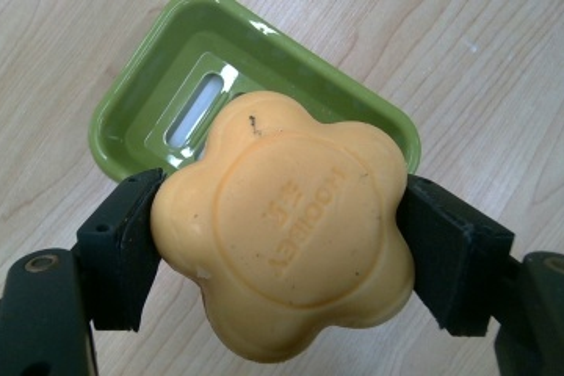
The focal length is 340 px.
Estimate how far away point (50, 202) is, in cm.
17.8
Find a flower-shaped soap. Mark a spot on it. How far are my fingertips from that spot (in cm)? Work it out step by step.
Where the fingertips would meet: at (270, 194), depth ≈ 11.2 cm
Flower-shaped soap: at (274, 229), depth ≈ 6.7 cm
Forward = object depth − fingertip depth = 6.7 − 11.2 = -4.5 cm
Right of the fingertips ≈ -0.3 cm
Down from the fingertips ≈ 0.6 cm
Straight-line distance = √(forward² + right² + down²) = √((-4.5)² + (-0.3)² + 0.6²) = 4.5 cm
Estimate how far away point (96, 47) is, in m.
0.179
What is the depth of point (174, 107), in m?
0.169
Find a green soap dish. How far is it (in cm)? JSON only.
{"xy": [213, 55], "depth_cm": 16.6}
